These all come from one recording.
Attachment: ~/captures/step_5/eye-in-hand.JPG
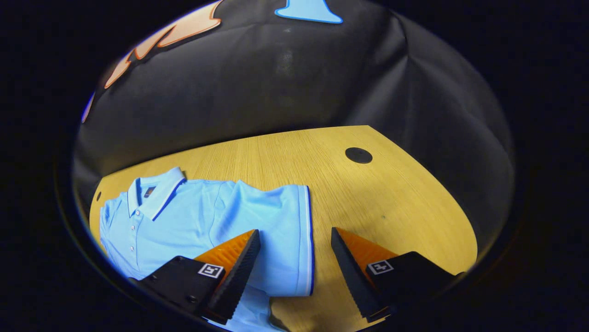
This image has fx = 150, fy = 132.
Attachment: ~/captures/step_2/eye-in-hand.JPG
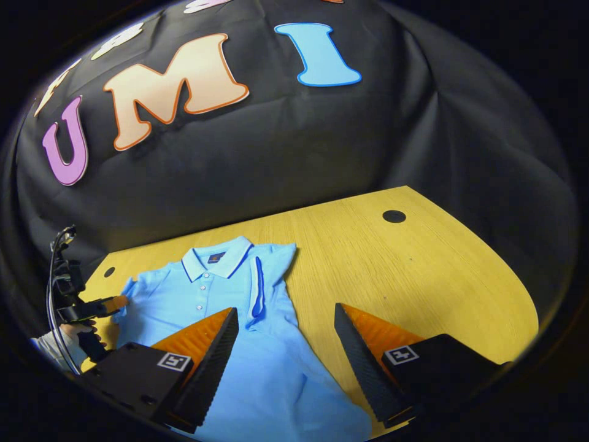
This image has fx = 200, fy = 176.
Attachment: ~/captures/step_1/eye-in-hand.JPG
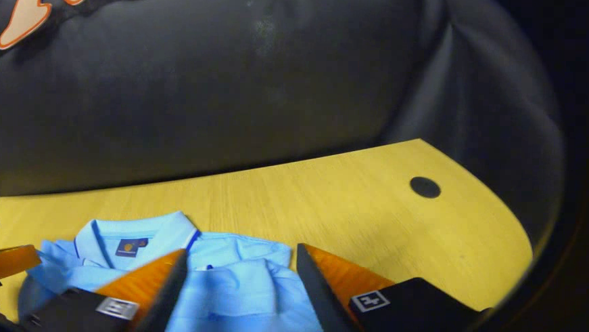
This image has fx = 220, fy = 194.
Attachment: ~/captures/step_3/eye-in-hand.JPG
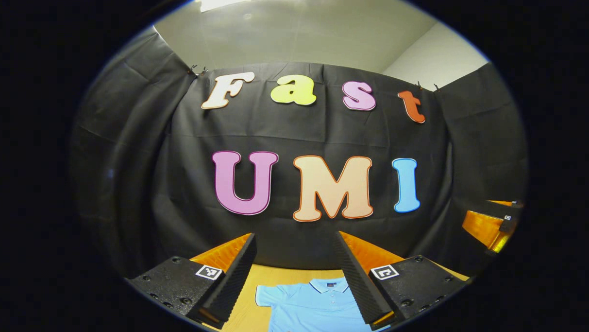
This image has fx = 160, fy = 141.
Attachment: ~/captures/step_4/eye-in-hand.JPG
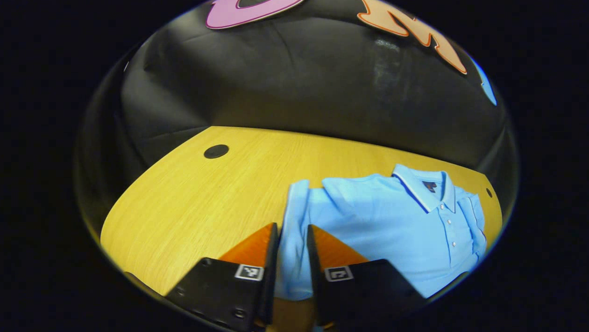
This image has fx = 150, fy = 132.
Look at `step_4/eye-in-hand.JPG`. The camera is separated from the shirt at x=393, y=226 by 13.7 centimetres.
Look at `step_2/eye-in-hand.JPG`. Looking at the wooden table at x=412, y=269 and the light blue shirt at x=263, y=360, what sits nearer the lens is the light blue shirt.
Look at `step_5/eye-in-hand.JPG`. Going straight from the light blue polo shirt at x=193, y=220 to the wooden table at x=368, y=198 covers 23.6 centimetres.
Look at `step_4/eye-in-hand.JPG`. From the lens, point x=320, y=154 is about 24.9 centimetres away.
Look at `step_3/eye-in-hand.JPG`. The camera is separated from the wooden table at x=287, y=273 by 52.9 centimetres.
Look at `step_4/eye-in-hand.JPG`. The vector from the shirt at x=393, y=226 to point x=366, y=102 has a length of 24.6 centimetres.
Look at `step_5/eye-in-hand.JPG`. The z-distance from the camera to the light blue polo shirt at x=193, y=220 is 14.6 centimetres.
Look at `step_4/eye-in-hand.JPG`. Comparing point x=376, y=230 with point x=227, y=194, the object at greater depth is point x=227, y=194.
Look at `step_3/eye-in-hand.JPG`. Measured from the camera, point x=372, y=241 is 54.6 centimetres away.
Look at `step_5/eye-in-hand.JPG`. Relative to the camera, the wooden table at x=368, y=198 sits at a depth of 18.0 centimetres.
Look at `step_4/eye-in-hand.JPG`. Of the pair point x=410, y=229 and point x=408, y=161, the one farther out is point x=408, y=161.
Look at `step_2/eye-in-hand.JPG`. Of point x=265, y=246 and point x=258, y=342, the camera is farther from point x=265, y=246.
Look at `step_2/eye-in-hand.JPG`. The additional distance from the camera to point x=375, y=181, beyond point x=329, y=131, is 11.6 centimetres.
